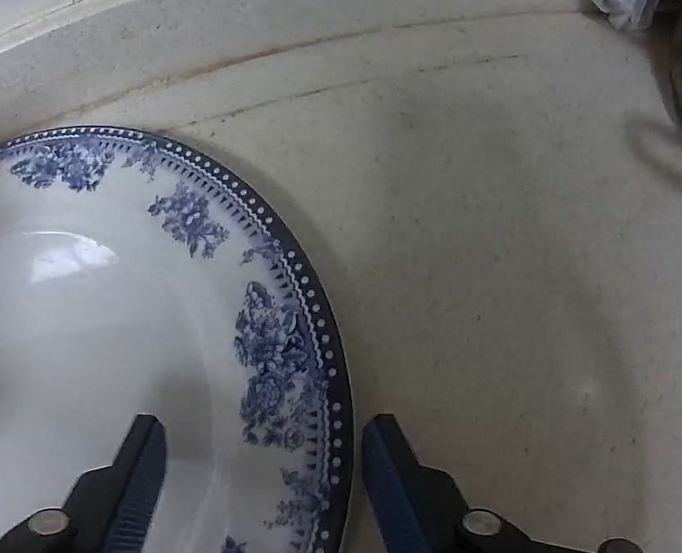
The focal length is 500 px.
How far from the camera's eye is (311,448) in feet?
0.366

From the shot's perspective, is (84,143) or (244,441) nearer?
(244,441)

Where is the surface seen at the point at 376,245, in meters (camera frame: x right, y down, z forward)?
(0.011, -0.009, 0.151)

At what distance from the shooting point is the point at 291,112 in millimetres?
177

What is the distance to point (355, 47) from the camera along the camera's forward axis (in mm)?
193

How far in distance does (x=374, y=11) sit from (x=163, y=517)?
0.647 ft

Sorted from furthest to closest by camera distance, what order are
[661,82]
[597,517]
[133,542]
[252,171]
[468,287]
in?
[661,82], [252,171], [468,287], [597,517], [133,542]

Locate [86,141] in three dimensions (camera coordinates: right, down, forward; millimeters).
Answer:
(-89, -49, 158)

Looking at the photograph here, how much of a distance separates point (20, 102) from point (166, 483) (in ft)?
0.516

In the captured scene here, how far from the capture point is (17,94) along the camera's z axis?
16.1cm

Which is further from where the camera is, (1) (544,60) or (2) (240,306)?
(1) (544,60)

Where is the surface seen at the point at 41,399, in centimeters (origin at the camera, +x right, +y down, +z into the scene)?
(-8.9, 3.7, 12.8)

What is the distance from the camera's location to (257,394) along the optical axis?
0.121 metres

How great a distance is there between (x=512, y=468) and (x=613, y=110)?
0.150 meters

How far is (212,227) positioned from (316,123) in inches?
2.36

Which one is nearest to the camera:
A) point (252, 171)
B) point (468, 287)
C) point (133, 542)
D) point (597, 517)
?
point (133, 542)

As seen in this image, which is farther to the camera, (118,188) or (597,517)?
(118,188)

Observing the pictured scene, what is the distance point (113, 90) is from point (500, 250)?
0.157 m

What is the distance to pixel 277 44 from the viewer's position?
188 millimetres

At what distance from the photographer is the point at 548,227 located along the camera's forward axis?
0.507 feet

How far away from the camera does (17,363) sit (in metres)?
0.133

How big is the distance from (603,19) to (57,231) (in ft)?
0.887

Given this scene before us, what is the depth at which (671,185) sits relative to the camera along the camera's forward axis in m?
0.164
